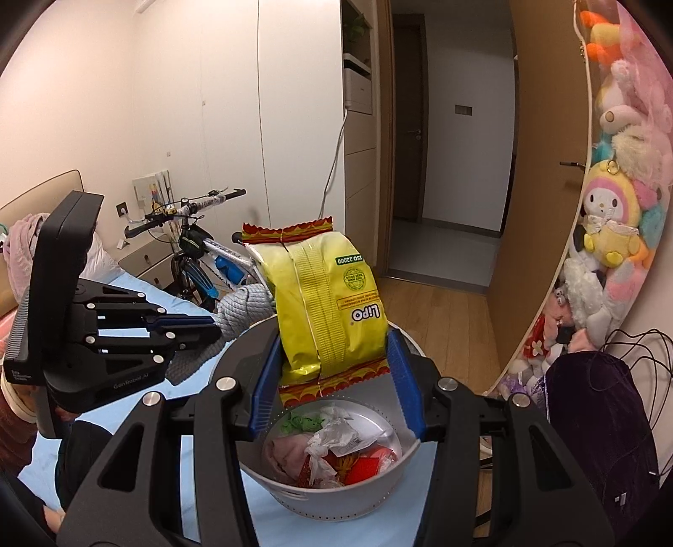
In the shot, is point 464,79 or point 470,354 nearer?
point 470,354

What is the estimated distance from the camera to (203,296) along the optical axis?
46.66 inches

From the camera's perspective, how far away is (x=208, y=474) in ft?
0.130

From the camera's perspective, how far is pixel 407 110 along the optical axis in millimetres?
2181

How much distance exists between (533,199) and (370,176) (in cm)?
88.1

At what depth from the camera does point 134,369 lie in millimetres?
108

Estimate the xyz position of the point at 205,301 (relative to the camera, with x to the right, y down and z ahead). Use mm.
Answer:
(-627, 148, 1125)

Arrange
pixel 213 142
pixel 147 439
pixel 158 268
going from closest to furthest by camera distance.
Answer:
pixel 147 439 < pixel 213 142 < pixel 158 268

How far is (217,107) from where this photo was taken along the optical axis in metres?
1.024

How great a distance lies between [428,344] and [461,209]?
1.842 metres

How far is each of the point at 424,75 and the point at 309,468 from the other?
289.6cm

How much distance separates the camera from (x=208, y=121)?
3.549 ft

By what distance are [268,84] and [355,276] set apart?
45.92 inches

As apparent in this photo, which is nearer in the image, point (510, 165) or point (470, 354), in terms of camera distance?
point (470, 354)

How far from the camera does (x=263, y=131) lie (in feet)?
3.343

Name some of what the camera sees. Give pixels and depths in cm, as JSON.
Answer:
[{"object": "yellow Lipo snack bag", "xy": [332, 295], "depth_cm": 11.1}]

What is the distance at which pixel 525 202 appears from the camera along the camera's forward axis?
1.014m

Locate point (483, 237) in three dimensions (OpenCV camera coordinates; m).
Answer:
(1.585, -0.363, 2.468)
